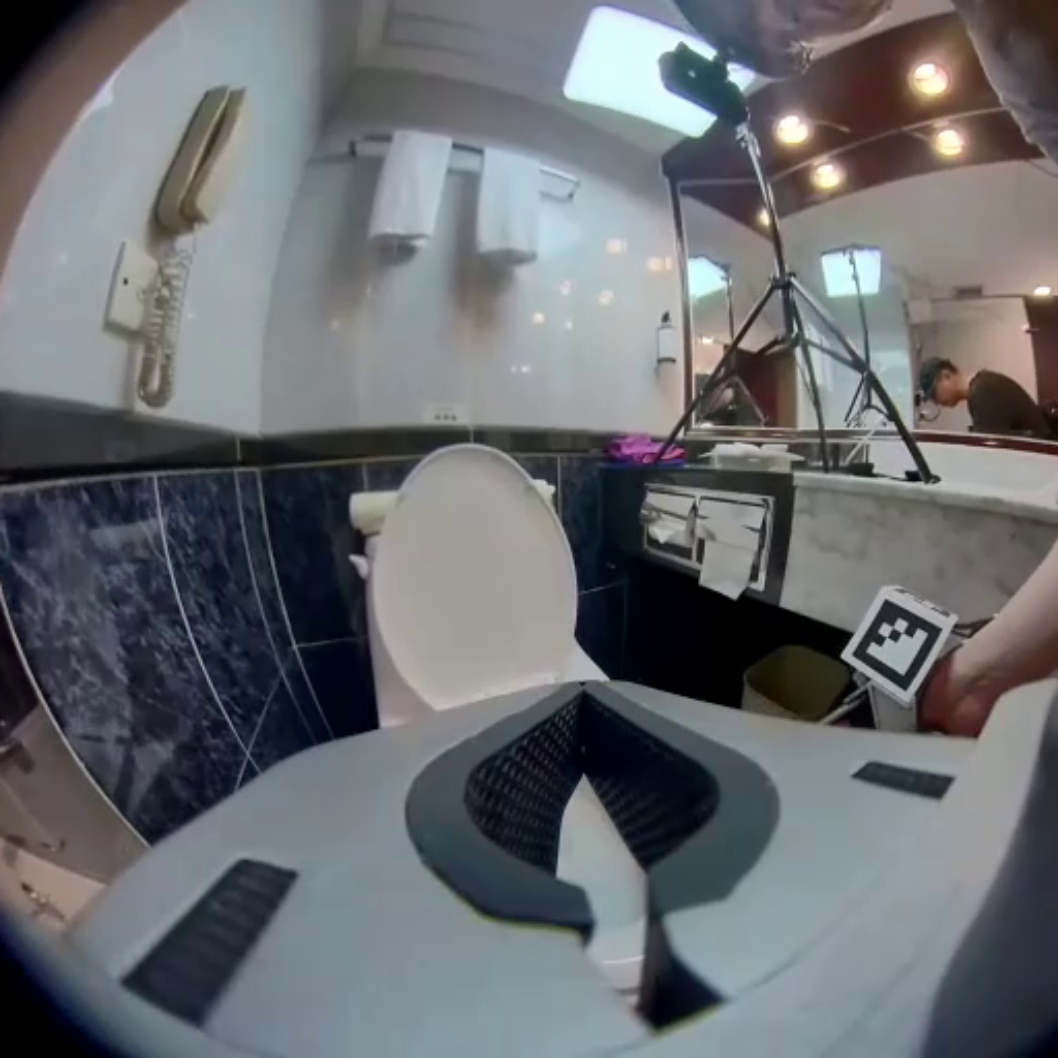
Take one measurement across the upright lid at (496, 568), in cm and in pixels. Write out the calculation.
Real size ≈ 35.9 cm
Endpoints: (366, 599), (570, 551)
Apparent size = √((570 - 366)² + (599 - 551)²) = 210 px
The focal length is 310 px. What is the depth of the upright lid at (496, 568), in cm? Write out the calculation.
Distance from the camera = focal length · real size / apparent size = 310 · 35.9 / 210 = 53.0 cm
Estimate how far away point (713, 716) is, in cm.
7.5
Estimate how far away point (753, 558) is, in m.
0.494
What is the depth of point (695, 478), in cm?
59.0
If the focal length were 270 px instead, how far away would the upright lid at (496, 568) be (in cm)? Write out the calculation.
Distance from the camera = focal length · real size / apparent size = 270 · 35.9 / 210 = 46.2 cm
